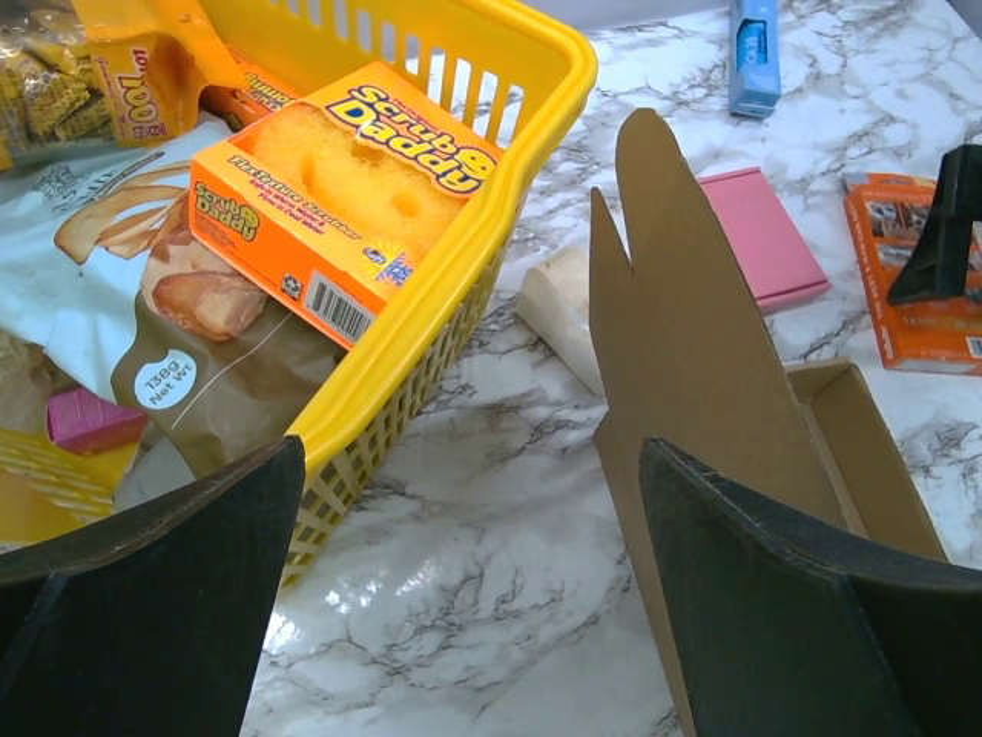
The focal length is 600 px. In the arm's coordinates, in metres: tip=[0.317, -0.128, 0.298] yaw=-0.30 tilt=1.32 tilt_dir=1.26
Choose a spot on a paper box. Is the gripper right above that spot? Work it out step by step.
Paper box: at (694, 375)
Spot straight below the gripper: (455, 584)
Gap right in the image ≈ 0.077 m
Gap up in the image ≈ 0.042 m
Image right, in the arm's axes = (cos(yaw), sin(yaw)) = (cos(-0.30), sin(-0.30)) = (0.955, -0.296)
Image up, in the arm's axes = (-sin(yaw), cos(yaw)) = (0.296, 0.955)
Move = gap right · image right + gap up · image up = 0.077 · (0.955, -0.296) + 0.042 · (0.296, 0.955) = (0.086, 0.017) m
New position = tip + move = (0.317, -0.128) + (0.086, 0.017) = (0.403, -0.111) m
Length of the move = √(0.086² + 0.017²) = 0.088 m
Lined up (within 0.02 m)? 0.088 ≥ 0.02, so no
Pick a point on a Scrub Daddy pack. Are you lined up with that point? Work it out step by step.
Scrub Daddy pack: at (329, 198)
Spot straight below the gripper: (455, 584)
Gap right in the image ≈ -0.062 m
Gap up in the image ≈ 0.132 m
Image right, in the arm's axes = (cos(yaw), sin(yaw)) = (cos(-0.30), sin(-0.30)) = (0.955, -0.296)
Image up, in the arm's axes = (-sin(yaw), cos(yaw)) = (0.296, 0.955)
Move = gap right · image right + gap up · image up = -0.062 · (0.955, -0.296) + 0.132 · (0.296, 0.955) = (-0.020, 0.144) m
New position = tip + move = (0.317, -0.128) + (-0.020, 0.144) = (0.297, 0.016) m
Length of the move = √((-0.020)² + 0.144²) = 0.145 m
Lined up (within 0.02 m)? 0.145 ≥ 0.02, so no
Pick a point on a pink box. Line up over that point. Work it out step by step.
Pink box: at (86, 423)
Spot straight below the gripper: (455, 584)
Gap right in the image ≈ -0.240 m
Gap up in the image ≈ 0.089 m
Image right, in the arm's axes = (cos(yaw), sin(yaw)) = (cos(-0.30), sin(-0.30)) = (0.955, -0.296)
Image up, in the arm's axes = (-sin(yaw), cos(yaw)) = (0.296, 0.955)
Move = gap right · image right + gap up · image up = -0.240 · (0.955, -0.296) + 0.089 · (0.296, 0.955) = (-0.203, 0.156) m
New position = tip + move = (0.317, -0.128) + (-0.203, 0.156) = (0.114, 0.028) m
Length of the move = √((-0.203)² + 0.156²) = 0.256 m
Lined up to begin with (within 0.02 m)? 0.256 ≥ 0.02, so no
